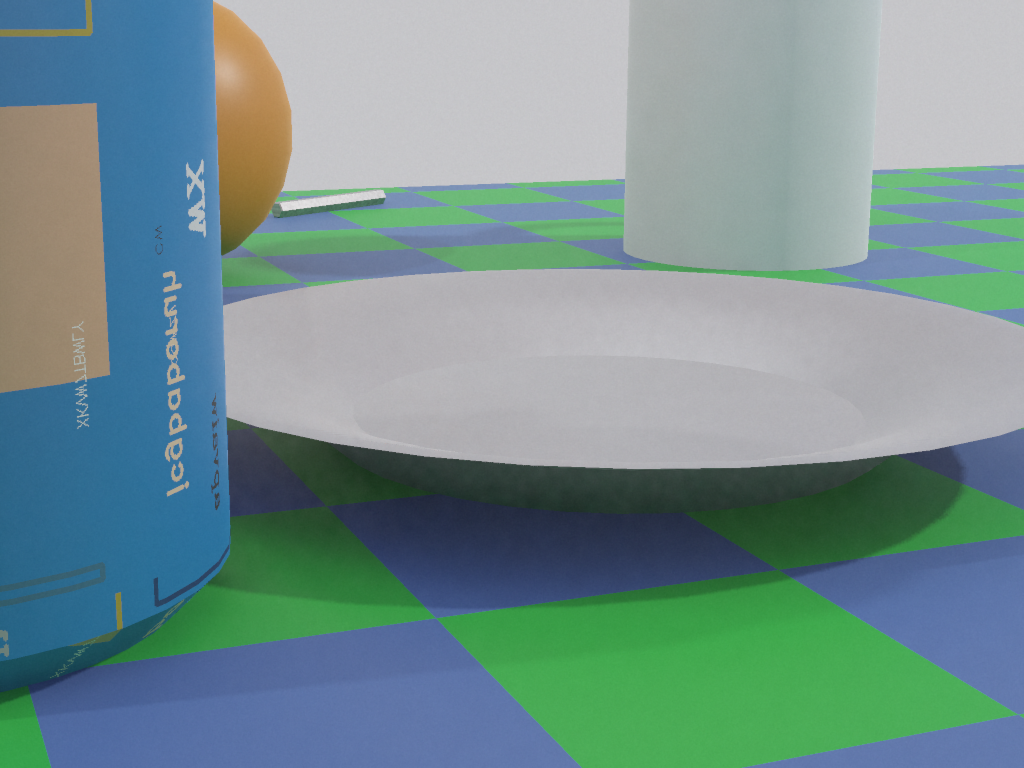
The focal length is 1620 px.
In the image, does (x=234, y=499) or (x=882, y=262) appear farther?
(x=882, y=262)

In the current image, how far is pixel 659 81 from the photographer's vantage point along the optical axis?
0.457m

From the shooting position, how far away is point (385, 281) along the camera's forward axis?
0.338 meters

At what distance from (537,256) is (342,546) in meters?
0.265

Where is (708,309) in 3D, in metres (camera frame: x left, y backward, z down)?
(-0.041, -0.334, -0.015)

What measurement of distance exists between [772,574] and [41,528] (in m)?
0.095

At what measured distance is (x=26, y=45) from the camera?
0.513 ft

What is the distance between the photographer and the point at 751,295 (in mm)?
337

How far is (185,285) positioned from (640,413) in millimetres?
116

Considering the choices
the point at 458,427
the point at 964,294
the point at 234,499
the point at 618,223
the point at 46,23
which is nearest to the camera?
the point at 46,23

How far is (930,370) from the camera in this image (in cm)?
28.4

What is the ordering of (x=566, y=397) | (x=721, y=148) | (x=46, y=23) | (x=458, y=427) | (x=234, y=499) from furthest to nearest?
(x=721, y=148), (x=566, y=397), (x=458, y=427), (x=234, y=499), (x=46, y=23)

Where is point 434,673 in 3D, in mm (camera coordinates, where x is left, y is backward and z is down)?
(9, -180, 32)

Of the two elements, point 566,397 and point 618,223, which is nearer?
point 566,397

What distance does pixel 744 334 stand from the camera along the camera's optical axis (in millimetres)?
323

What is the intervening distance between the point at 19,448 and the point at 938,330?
191mm

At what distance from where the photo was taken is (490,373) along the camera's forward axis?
308 mm

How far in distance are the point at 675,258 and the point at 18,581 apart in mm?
317

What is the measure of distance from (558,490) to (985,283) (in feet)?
0.798

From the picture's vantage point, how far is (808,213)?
453 millimetres

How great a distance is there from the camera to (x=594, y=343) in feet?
1.073

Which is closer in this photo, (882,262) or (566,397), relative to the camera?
(566,397)

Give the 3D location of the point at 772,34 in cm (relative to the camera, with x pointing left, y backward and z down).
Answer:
(-7.1, -44.0, -9.5)
